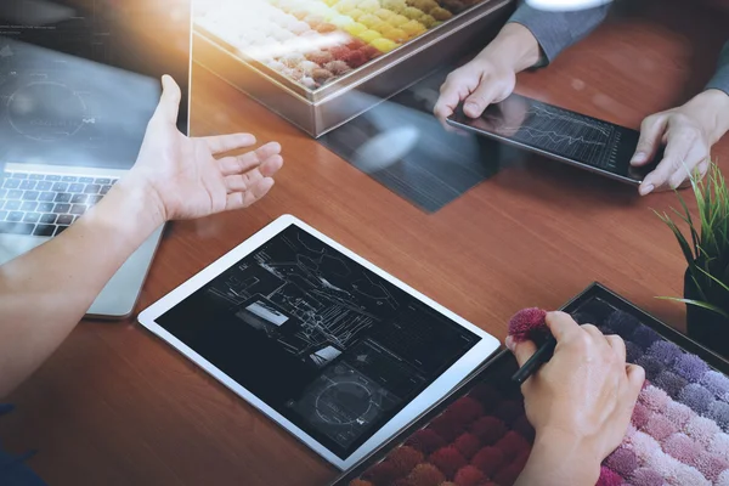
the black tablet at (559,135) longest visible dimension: 21.2 centimetres
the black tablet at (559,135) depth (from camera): 115.7 centimetres
